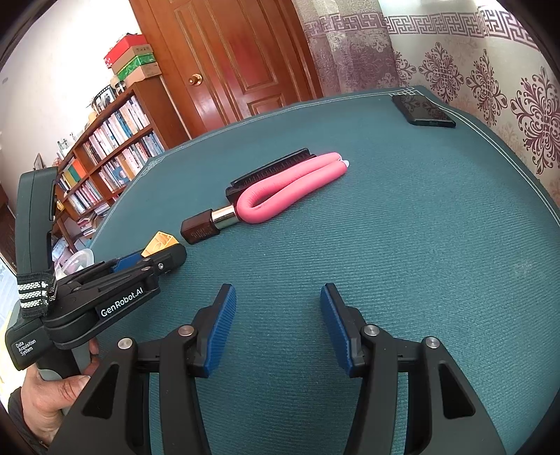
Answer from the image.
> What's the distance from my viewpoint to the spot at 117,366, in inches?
2 inches
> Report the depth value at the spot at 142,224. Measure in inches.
11 inches
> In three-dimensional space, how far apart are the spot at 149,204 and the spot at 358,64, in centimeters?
53 centimeters
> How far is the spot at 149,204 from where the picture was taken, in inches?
12 inches
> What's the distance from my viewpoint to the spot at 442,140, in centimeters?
19 centimeters
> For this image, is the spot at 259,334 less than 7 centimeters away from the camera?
no
